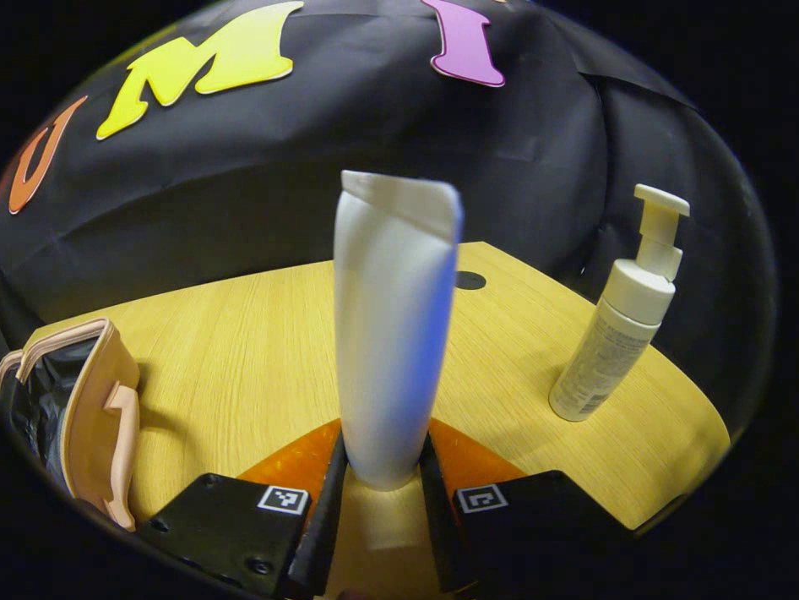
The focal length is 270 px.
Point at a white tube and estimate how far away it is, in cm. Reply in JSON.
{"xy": [399, 214], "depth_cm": 5.8}
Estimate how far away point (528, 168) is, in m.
0.37
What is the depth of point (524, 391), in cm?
18.5
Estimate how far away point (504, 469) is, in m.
0.08
